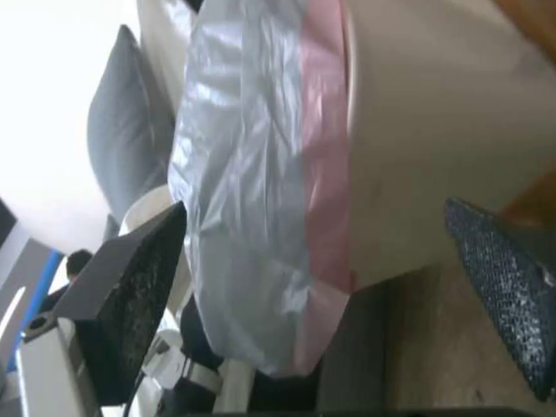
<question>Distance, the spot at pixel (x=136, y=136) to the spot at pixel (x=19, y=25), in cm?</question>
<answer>Estimated: 69.3 cm.</answer>
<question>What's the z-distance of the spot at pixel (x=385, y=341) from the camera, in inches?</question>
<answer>27.0 in from the camera.</answer>
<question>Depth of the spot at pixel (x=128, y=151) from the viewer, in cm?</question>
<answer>Around 71.8 cm.</answer>
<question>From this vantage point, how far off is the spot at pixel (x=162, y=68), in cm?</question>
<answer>I'd estimate 76.6 cm.</answer>
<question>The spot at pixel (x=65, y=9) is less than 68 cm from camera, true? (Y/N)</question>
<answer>N</answer>
